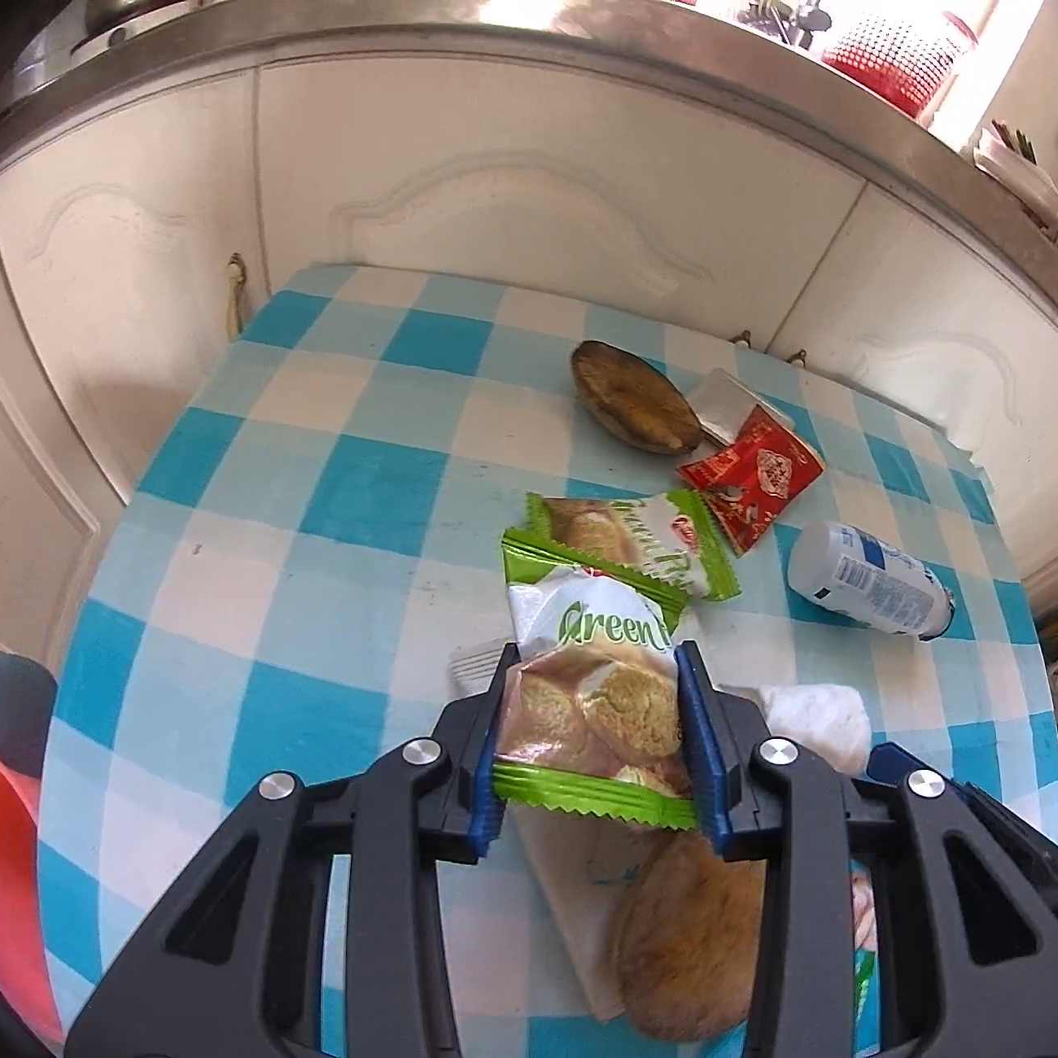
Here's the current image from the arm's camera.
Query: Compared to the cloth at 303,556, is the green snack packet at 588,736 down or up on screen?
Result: down
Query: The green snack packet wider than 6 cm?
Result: no
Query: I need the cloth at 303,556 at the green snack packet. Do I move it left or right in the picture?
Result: right
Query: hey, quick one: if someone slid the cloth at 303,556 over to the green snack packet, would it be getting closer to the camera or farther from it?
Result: closer
